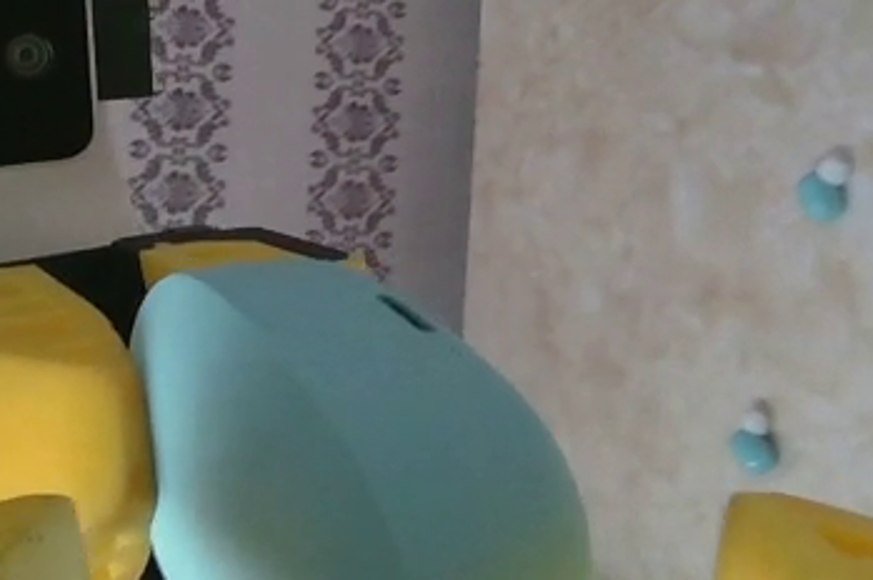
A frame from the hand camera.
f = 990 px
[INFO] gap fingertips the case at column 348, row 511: 15mm
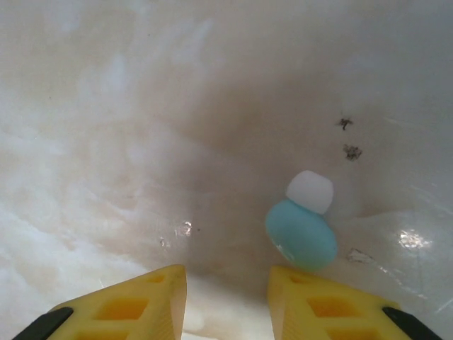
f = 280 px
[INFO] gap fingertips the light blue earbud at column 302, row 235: 29mm
